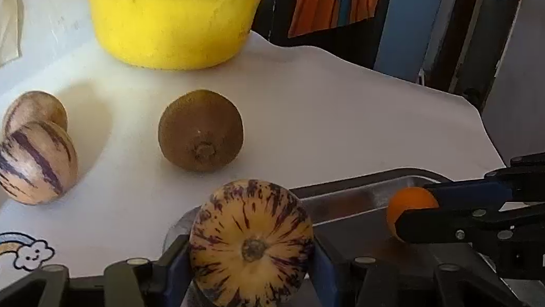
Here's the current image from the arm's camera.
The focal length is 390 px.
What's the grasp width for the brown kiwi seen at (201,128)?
5.3 centimetres.
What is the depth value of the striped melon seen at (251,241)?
12.8 centimetres.
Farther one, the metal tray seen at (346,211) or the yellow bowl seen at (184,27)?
The yellow bowl.
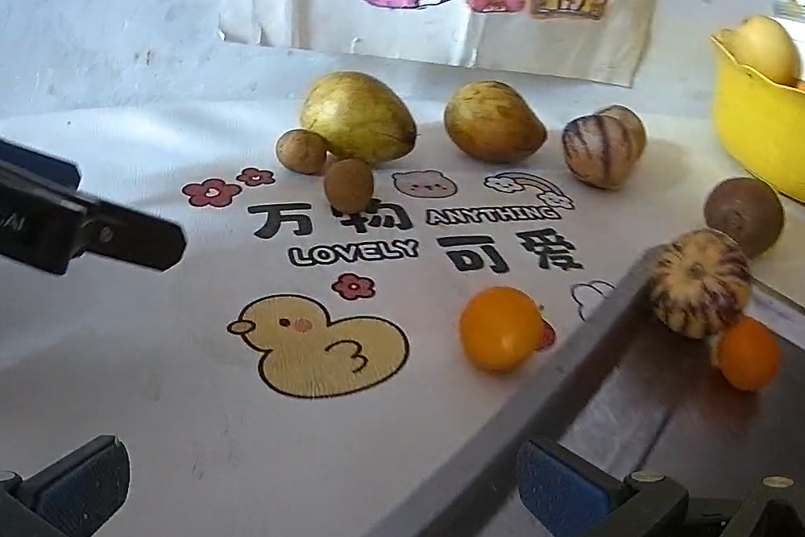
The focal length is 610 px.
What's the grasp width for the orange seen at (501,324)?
3.3 centimetres.
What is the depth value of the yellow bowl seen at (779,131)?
35.6 centimetres.
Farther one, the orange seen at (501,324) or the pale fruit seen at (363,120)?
The pale fruit.
